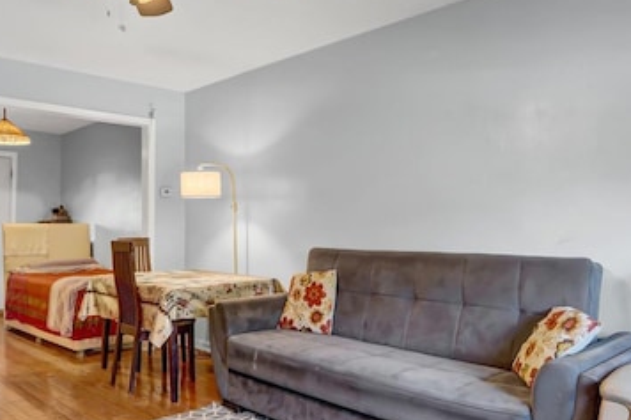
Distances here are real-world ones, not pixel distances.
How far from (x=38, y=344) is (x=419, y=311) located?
13.7 feet

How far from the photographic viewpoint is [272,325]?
351cm

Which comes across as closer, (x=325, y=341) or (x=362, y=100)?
(x=325, y=341)

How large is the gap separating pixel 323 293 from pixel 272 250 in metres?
1.15

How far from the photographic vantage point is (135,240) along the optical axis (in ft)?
15.0

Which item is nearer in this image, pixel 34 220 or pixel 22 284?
pixel 22 284

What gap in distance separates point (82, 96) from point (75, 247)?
2.94 meters

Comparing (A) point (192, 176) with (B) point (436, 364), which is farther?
(A) point (192, 176)

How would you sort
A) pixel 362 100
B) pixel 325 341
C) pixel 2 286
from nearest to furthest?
pixel 325 341
pixel 362 100
pixel 2 286

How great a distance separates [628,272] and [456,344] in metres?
0.90

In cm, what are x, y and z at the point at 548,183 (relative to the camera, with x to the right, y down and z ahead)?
(122, -14, 280)

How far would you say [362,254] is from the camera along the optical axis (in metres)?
3.48

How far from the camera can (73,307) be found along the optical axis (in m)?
5.08

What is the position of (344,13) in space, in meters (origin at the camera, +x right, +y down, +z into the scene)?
(0.19, -1.23, 3.41)

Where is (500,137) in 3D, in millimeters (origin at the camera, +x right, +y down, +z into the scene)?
(1039, -405, 2995)

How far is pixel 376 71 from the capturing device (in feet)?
12.1

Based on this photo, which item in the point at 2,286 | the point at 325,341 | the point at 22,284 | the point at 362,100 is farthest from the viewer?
the point at 2,286

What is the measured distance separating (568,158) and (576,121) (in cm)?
19

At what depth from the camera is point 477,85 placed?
311cm

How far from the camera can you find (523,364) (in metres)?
2.31

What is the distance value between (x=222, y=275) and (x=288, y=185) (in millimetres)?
929

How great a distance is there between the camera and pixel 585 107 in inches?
105

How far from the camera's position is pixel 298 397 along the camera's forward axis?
9.32 ft
